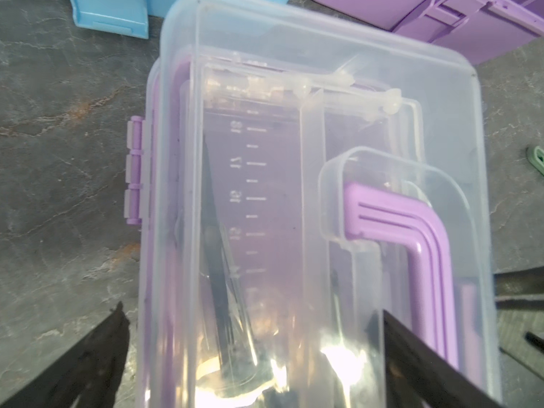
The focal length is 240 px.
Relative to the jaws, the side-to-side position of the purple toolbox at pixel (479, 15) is 222 mm right.
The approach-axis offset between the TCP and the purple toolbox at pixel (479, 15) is 207 mm.
